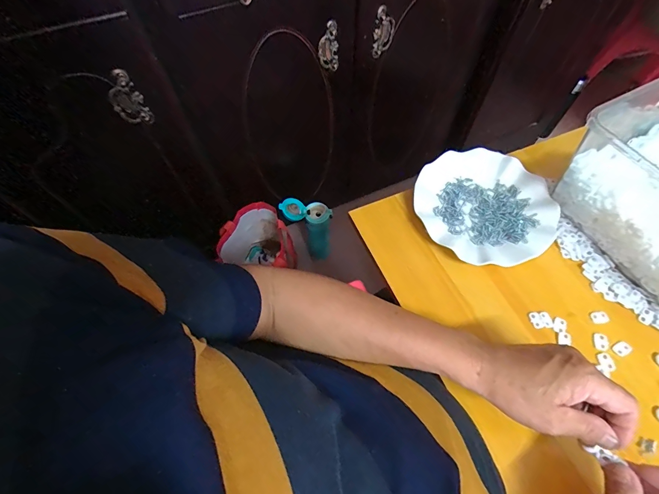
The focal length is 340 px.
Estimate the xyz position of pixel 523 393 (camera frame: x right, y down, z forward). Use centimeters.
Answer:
(16.4, 12.4, 28.6)

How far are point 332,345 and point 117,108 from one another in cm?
44.6

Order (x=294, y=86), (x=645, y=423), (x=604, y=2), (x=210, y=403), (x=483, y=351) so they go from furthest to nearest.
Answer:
(x=604, y=2), (x=294, y=86), (x=645, y=423), (x=483, y=351), (x=210, y=403)

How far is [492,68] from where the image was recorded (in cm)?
79.0

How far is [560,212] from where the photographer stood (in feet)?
1.476

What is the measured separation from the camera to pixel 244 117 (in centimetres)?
67.1

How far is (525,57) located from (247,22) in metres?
0.659

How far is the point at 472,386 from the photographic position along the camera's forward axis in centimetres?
30.3

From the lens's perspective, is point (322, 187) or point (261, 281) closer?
point (261, 281)

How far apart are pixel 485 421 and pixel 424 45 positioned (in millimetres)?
700

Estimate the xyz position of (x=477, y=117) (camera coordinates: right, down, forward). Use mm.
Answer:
(399, -348, 910)

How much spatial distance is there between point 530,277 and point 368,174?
621 mm

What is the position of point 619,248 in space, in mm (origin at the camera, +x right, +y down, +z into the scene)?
(351, 2, 409)

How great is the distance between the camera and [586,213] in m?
0.426

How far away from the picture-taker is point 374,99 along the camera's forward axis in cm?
77.2

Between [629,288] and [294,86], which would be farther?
[294,86]

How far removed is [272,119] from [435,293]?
504 millimetres

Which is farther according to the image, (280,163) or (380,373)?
(280,163)

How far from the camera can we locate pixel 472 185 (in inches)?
19.32

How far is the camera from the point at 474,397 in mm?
358

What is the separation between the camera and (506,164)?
490 millimetres

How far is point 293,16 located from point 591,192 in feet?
1.681

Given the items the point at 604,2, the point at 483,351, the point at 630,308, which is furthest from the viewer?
the point at 604,2
